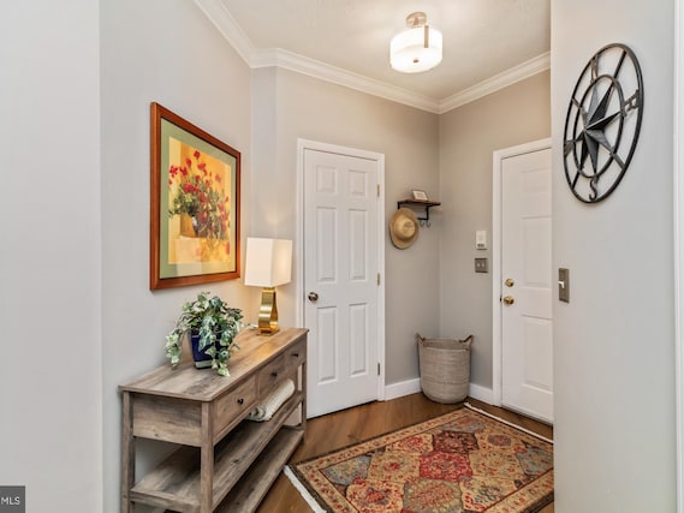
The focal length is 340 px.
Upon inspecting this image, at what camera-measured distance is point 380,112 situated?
9.83 ft

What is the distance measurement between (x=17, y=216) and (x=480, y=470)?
2.45m

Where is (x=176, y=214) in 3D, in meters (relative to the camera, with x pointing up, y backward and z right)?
(0.20, -1.62, -0.80)

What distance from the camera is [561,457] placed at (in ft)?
4.63

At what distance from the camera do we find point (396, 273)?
309 centimetres

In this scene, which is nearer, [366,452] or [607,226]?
[607,226]

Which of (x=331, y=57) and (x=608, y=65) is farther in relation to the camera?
(x=331, y=57)

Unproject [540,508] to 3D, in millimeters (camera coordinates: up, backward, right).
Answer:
(-1235, -1733, 966)

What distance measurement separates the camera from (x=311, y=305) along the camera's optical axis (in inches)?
103

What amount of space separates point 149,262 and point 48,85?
706 mm

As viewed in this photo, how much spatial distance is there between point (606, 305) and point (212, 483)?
148cm

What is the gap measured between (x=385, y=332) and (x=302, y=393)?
99 centimetres

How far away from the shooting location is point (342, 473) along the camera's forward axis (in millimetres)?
1944

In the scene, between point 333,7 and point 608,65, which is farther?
point 333,7

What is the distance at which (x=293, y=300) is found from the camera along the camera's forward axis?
2539 mm

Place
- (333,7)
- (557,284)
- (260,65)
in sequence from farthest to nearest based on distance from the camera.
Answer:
1. (260,65)
2. (333,7)
3. (557,284)

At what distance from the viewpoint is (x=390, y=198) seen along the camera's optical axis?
304 centimetres

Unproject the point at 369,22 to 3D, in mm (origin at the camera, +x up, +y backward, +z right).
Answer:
(1454, -2148, 167)

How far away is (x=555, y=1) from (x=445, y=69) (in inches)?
52.2

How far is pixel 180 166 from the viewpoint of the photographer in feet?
5.42

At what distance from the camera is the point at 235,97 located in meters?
2.26

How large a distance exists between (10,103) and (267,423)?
175 centimetres

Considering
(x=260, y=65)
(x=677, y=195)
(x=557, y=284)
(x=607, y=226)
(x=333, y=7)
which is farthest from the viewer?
(x=260, y=65)
